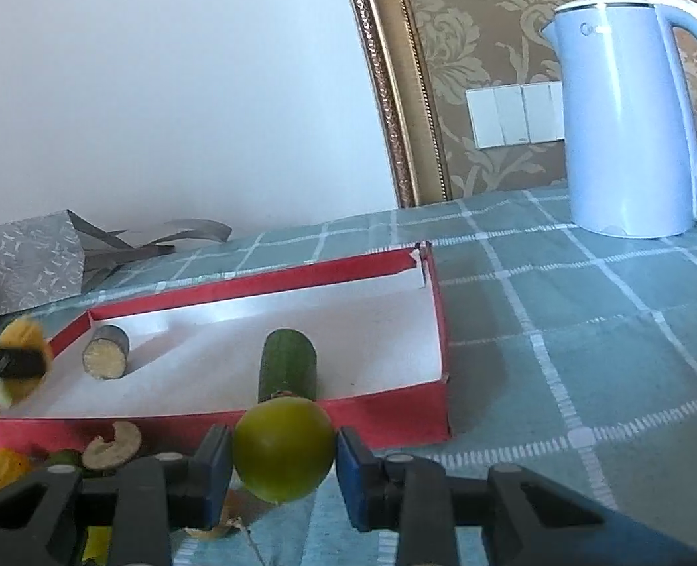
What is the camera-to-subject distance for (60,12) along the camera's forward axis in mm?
737

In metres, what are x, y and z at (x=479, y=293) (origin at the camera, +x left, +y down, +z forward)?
(-0.102, 0.008, 0.377)

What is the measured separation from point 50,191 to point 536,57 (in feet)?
3.030

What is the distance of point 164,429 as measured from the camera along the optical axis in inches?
8.98

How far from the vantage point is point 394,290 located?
39.1 centimetres

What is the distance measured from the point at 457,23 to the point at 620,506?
677mm

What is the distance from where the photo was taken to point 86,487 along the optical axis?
78mm

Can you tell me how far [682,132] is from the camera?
1.265ft

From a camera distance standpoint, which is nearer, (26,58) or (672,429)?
(672,429)

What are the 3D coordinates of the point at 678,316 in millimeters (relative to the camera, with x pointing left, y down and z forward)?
(-226, 18, 281)

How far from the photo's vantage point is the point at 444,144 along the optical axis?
0.713 m

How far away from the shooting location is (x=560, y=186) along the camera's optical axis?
0.626 meters

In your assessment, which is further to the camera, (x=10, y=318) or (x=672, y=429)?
(x=10, y=318)

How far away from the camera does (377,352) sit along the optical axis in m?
0.315

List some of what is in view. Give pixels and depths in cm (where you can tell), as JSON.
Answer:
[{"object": "green fruit", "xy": [283, 449], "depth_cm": 12.7}, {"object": "red tray", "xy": [438, 319]}]

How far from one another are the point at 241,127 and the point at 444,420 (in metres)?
0.717

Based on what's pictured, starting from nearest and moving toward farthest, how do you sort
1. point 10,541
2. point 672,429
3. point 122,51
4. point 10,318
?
point 10,541, point 672,429, point 10,318, point 122,51

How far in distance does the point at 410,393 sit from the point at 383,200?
66.1cm
